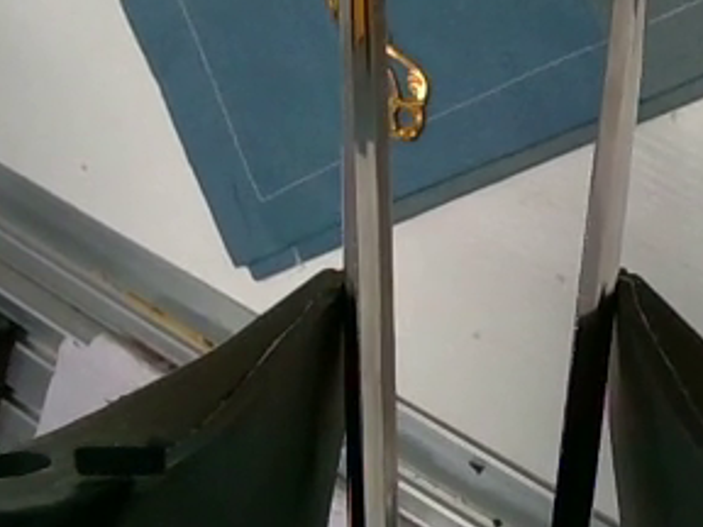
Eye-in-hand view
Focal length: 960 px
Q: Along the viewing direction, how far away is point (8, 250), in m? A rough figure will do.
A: 0.43
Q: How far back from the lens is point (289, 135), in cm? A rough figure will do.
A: 34
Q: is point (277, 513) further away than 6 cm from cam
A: Yes.
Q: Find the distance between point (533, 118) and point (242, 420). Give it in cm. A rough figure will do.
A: 22
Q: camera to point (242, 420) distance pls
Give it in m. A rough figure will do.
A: 0.09
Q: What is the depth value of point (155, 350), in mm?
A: 405
